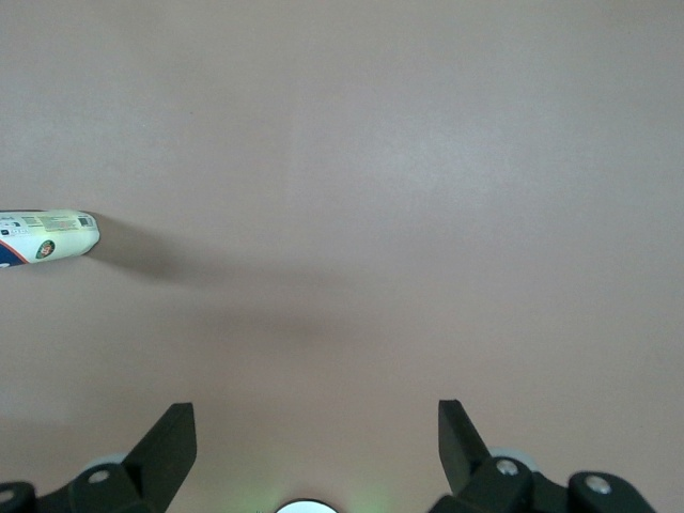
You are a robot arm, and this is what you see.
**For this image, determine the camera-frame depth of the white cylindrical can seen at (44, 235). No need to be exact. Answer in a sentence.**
That's 55 centimeters.

